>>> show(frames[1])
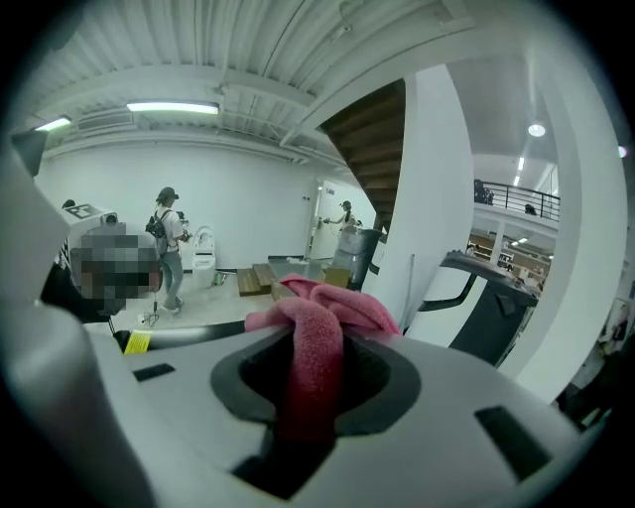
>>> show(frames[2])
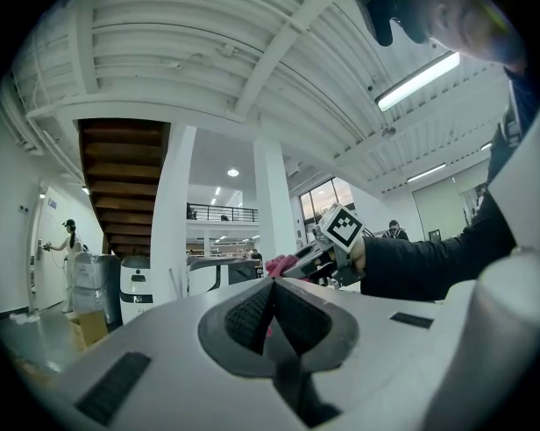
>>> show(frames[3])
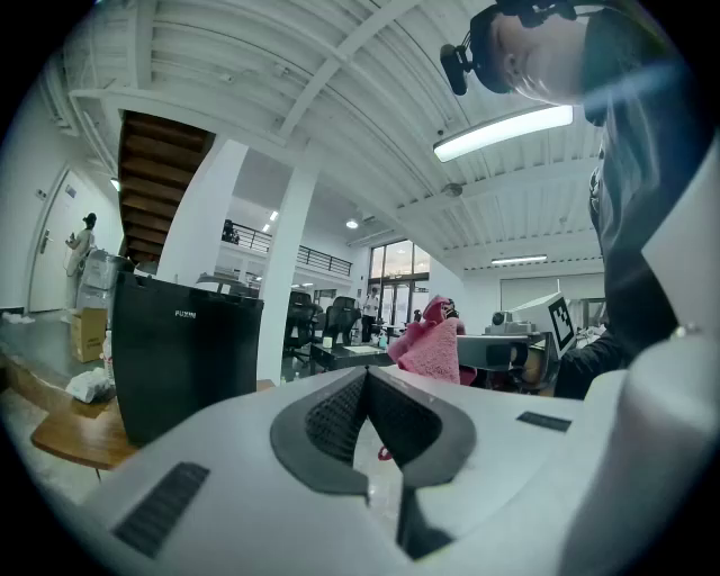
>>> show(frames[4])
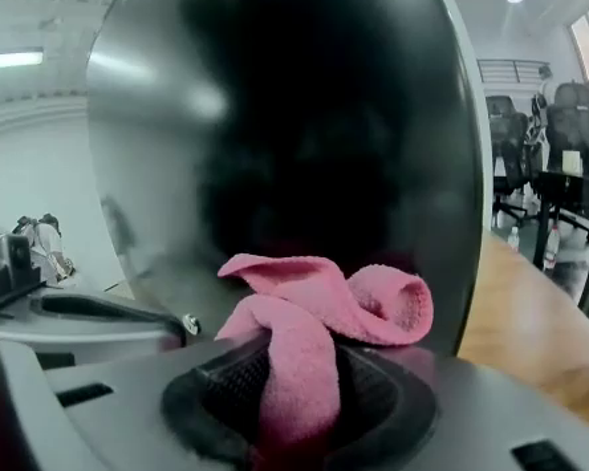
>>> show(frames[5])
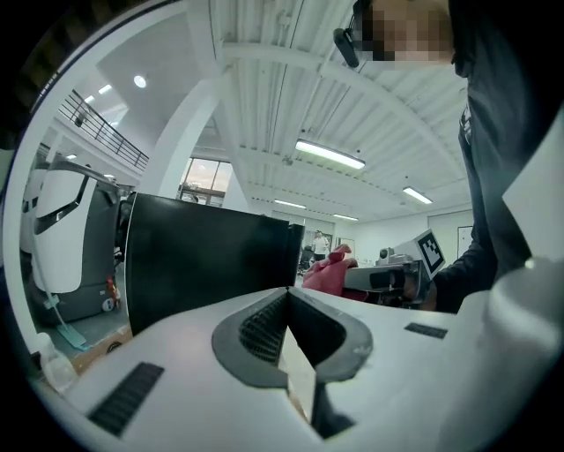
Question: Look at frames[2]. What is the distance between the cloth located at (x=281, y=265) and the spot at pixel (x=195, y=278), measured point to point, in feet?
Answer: 4 ft

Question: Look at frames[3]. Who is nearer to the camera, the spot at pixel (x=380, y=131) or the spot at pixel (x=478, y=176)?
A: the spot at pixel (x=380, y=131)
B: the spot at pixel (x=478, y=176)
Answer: A

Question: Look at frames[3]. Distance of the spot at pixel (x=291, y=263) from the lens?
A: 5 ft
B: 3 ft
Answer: A

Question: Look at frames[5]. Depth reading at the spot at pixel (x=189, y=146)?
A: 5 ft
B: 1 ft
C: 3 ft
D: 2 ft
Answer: C

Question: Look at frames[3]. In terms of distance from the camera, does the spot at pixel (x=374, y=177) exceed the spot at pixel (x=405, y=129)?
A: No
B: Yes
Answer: B

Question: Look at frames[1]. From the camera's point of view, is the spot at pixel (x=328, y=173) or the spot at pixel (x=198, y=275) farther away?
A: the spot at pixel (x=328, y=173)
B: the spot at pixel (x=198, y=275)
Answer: A

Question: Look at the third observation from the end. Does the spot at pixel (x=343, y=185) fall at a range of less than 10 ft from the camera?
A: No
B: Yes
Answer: B

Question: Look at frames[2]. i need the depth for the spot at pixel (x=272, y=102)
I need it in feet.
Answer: 4 ft

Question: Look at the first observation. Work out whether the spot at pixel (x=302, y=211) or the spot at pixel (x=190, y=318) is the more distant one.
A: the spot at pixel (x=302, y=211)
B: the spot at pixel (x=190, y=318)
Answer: A

